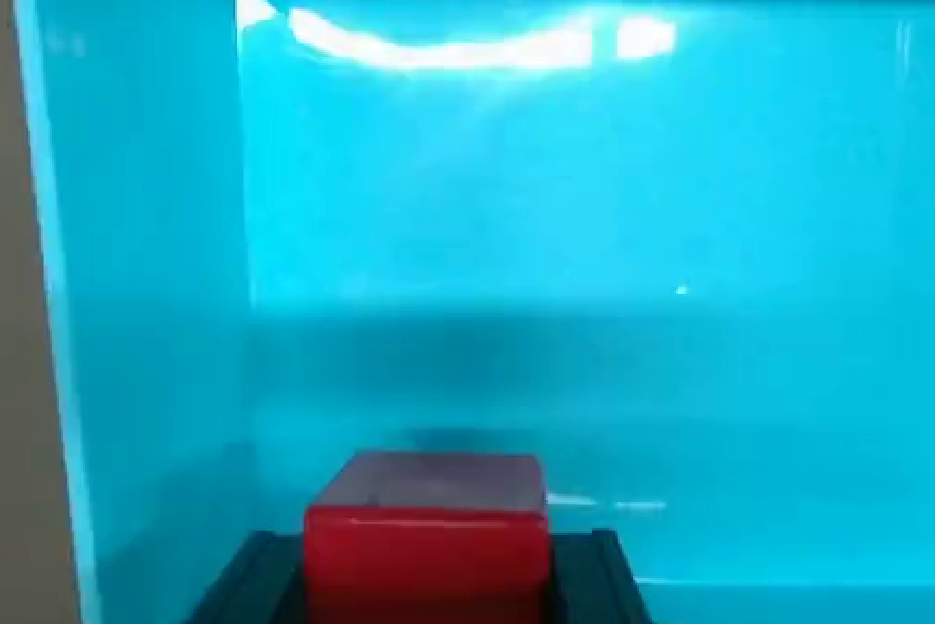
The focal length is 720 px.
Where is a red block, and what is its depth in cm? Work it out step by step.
Pixel: (426, 545)
Opposite edges: (310, 595), (541, 601)
Size in pixels = sqrt((541 - 310)**2 + (601 - 595)**2) = 231 px
Physical size ~ 4.1 cm
Distance = focal length * physical size / size in pixels = 720 * 4.1 / 231 = 12.8 cm
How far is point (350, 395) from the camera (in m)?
0.252
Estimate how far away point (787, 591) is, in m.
0.269
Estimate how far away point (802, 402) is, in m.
0.256
